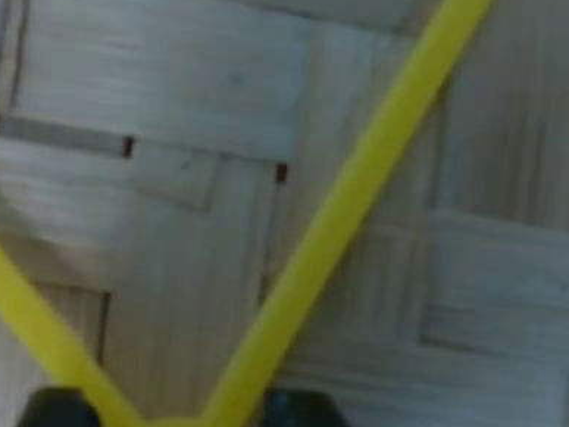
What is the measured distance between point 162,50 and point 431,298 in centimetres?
3.3

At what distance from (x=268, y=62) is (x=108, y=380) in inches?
1.28

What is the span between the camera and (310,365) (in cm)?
11.9

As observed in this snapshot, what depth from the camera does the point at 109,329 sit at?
0.387 ft

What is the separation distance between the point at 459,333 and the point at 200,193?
1.03 inches

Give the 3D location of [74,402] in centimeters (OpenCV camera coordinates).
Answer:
(-1.8, 1.6, 11.2)

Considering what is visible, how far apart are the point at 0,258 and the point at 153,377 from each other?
0.69 inches

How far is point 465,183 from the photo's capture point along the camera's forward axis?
124 millimetres

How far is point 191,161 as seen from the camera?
12.0 centimetres

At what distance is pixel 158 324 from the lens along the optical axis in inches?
4.65

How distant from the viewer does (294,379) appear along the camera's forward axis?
4.68 inches

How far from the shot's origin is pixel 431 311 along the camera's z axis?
121 mm

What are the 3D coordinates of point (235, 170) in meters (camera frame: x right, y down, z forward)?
(-0.004, -0.004, 0.120)

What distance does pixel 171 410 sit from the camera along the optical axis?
0.385 feet

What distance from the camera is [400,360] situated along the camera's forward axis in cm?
12.0

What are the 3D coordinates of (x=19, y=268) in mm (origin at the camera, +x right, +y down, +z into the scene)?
(-24, 5, 118)
